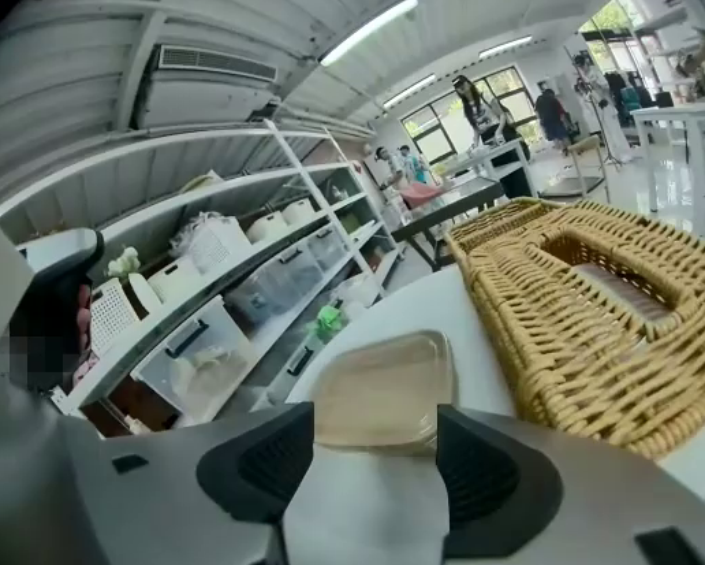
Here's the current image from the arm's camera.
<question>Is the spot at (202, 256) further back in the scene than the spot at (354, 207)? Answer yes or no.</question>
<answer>No.</answer>
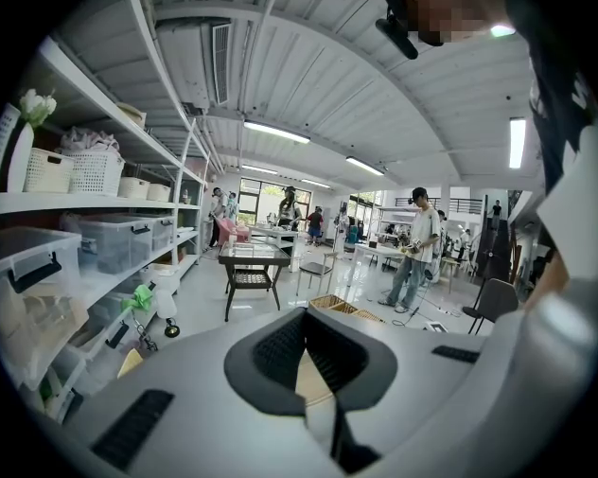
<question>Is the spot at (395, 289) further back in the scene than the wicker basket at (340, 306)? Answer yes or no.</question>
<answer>Yes.</answer>
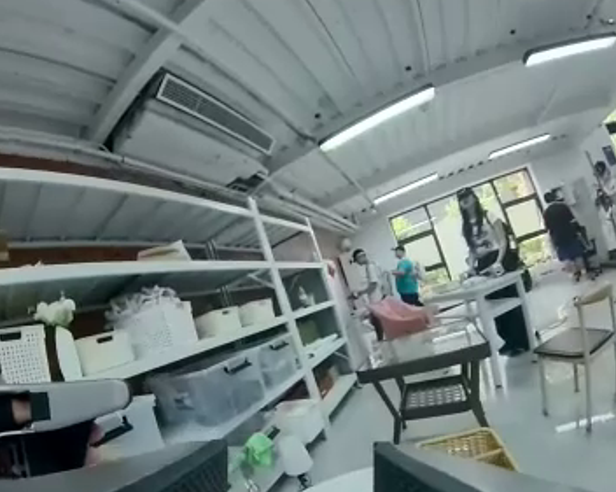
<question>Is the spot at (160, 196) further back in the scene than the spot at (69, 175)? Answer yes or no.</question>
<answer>Yes.</answer>
